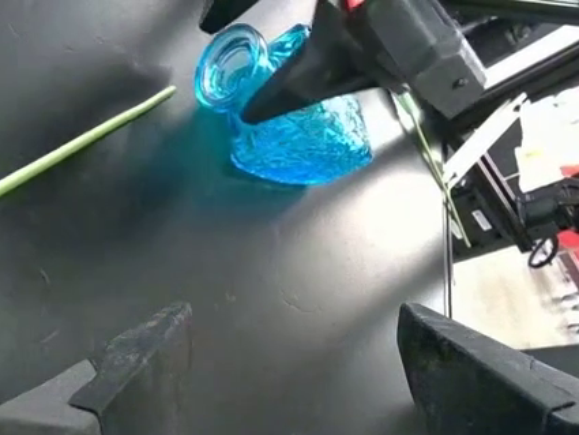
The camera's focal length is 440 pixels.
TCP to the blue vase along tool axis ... 158 millimetres.
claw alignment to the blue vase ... Right 14 millimetres, up 24 millimetres.
